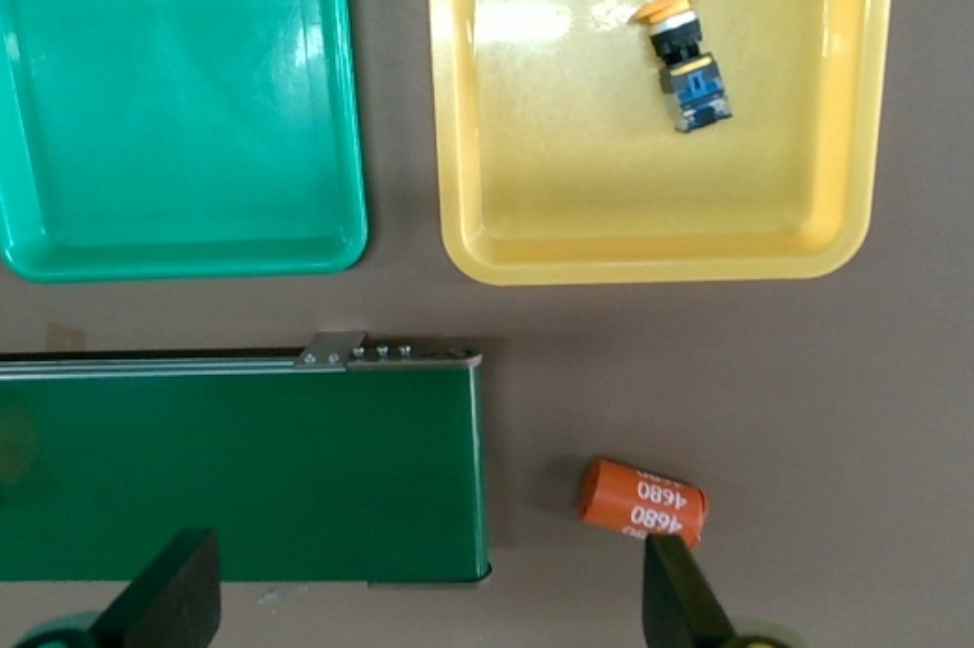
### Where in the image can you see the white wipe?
Not in view.

